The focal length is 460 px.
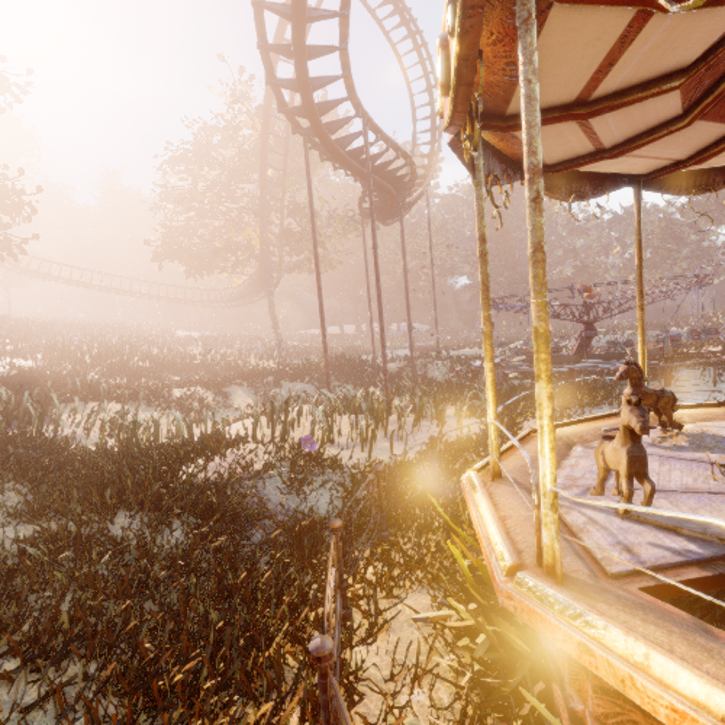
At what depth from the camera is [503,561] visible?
9.59ft

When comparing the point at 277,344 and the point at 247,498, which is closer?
the point at 247,498

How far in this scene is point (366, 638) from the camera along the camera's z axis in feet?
14.8

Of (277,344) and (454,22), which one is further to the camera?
(277,344)

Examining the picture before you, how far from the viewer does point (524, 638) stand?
12.2ft

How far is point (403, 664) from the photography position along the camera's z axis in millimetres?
4312

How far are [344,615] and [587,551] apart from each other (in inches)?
109

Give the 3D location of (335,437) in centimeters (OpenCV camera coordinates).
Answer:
(-74, 205, 1248)

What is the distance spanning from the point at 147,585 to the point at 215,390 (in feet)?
53.0

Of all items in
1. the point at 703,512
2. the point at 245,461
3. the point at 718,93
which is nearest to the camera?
the point at 703,512

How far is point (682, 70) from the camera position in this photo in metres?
3.86

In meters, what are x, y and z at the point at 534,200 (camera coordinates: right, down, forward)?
(0.96, -0.89, 2.66)

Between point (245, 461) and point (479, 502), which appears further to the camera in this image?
point (245, 461)

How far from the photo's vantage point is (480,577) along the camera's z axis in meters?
4.82

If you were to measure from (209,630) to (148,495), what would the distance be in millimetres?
3248

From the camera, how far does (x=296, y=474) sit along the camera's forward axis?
8997 mm

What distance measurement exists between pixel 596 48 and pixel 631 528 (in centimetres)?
347

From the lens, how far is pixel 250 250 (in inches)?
1319

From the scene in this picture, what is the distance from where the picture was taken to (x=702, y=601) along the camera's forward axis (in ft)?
16.2

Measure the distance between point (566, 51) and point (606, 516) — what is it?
3481 millimetres

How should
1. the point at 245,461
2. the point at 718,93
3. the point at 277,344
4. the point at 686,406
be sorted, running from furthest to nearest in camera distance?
the point at 277,344
the point at 245,461
the point at 686,406
the point at 718,93

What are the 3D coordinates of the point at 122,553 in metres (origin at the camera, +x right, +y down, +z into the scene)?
(-3.16, 2.52, 5.91)

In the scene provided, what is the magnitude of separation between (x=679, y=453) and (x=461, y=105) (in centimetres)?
450
